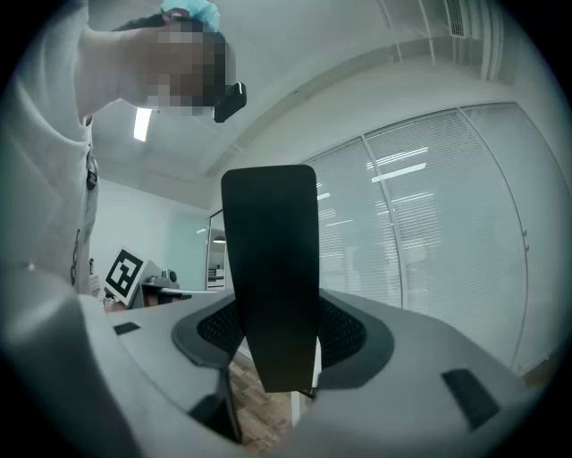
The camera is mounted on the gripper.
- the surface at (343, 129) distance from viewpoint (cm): 118
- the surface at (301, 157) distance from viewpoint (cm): 145
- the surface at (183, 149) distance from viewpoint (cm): 222
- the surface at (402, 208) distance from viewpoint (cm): 78
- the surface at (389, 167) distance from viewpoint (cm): 88
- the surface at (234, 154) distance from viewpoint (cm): 248
